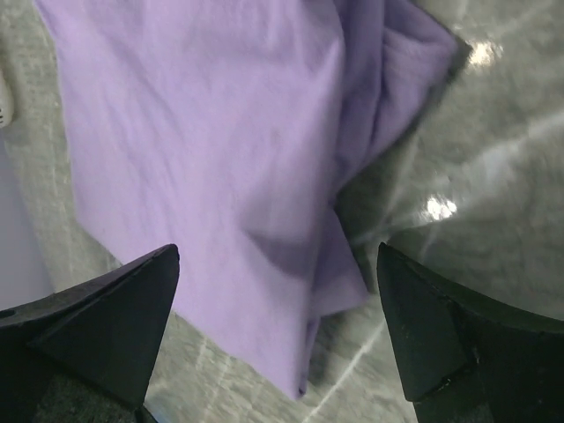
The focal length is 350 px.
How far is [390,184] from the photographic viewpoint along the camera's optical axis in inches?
5.44

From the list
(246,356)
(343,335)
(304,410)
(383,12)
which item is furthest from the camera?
(304,410)

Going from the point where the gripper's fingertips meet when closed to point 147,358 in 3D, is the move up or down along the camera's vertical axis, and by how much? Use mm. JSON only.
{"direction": "down", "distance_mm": 32}

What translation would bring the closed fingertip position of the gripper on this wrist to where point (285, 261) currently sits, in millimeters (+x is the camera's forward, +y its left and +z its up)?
(-1, -4, -4)

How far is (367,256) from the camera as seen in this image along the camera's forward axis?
0.514 feet

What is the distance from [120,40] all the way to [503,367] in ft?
0.730

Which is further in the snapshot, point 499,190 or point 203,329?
point 203,329

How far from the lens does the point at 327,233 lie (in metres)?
0.148

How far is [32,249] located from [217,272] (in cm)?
70.7

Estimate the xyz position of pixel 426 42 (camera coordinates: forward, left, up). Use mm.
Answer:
(112, -45, 55)

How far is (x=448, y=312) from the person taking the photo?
0.268 feet

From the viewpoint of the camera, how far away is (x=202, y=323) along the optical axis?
22.8cm

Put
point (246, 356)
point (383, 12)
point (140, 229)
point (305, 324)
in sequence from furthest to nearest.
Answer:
point (140, 229) > point (246, 356) > point (305, 324) > point (383, 12)

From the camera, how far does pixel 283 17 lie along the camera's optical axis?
0.107m

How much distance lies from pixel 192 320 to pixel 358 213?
14.7cm

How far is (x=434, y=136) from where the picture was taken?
0.398 feet

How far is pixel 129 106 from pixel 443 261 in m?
0.198

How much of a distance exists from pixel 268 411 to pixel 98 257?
293 mm

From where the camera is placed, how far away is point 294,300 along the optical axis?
154 millimetres

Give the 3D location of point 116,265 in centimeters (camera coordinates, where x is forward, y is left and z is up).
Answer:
(39.0, 19.5, -6.3)

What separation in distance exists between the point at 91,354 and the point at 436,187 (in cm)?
12.0

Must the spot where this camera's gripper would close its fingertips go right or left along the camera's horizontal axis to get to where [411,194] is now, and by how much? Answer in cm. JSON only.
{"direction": "right", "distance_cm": 5.3}

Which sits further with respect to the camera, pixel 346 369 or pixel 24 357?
pixel 346 369

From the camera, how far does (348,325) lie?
0.178 meters

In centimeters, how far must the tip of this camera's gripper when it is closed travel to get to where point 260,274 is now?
2.0

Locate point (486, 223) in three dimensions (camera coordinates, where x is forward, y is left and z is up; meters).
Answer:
(0.119, -0.068, -0.005)

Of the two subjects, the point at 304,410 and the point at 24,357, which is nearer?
the point at 24,357
